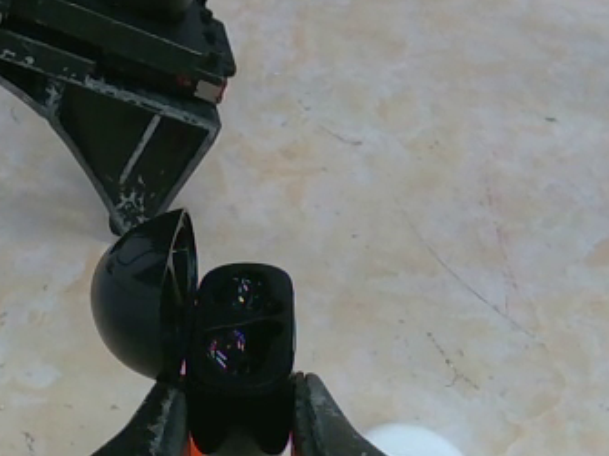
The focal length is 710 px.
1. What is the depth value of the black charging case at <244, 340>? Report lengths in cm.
13.6
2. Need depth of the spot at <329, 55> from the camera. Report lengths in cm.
46.3
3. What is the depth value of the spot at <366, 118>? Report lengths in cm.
41.7
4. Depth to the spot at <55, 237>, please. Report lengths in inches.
12.9
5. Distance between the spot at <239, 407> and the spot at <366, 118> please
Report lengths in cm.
30.4
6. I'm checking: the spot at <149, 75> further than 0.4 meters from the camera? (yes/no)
no
